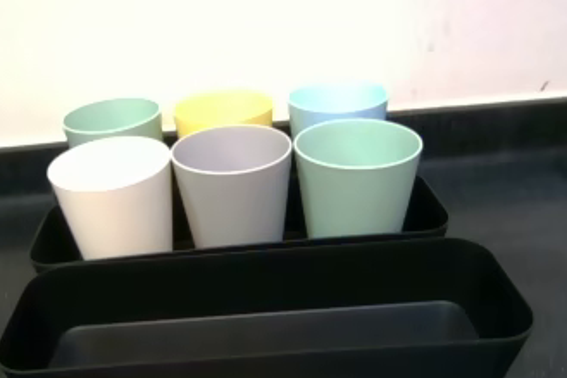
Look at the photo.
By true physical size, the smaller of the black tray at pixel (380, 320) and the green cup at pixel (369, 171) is the green cup.
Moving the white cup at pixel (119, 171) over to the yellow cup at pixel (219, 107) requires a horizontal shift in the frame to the right.
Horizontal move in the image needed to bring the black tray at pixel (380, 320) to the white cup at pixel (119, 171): left.
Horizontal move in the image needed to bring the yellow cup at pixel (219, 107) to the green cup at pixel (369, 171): right.
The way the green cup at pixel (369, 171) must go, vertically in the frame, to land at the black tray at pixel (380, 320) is down.
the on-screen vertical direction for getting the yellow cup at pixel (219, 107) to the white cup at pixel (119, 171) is down
